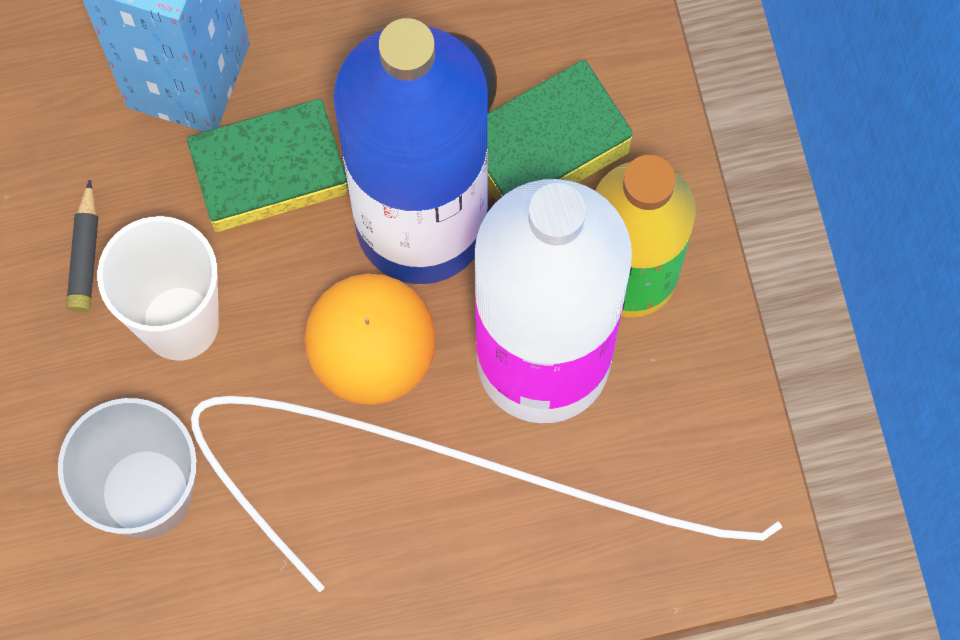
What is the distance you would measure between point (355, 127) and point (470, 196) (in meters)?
0.125

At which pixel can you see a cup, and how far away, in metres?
(162,285), 1.567 metres

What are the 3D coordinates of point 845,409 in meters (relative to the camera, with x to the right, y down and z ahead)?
(0.349, 0.086, 2.290)

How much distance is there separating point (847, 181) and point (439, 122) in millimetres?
930

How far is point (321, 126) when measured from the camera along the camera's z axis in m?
1.581

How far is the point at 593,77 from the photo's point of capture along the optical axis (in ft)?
5.186

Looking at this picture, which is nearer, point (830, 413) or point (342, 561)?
point (342, 561)

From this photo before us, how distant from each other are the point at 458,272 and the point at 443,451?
12.2 centimetres

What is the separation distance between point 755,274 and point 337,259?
2.699ft

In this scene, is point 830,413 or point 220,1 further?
point 830,413

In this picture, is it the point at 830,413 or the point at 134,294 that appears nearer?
the point at 134,294

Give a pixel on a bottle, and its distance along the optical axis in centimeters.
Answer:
(549, 298), 131.5 centimeters

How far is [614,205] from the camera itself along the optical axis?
143.3 cm

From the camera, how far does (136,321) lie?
5.066ft

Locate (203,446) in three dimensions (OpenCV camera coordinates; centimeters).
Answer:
(-17.9, 8.2, 154.8)

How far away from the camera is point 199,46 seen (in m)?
1.488

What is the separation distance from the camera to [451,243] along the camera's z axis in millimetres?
1513

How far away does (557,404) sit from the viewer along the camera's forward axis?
150.9 centimetres

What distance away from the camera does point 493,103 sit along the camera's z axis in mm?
1616
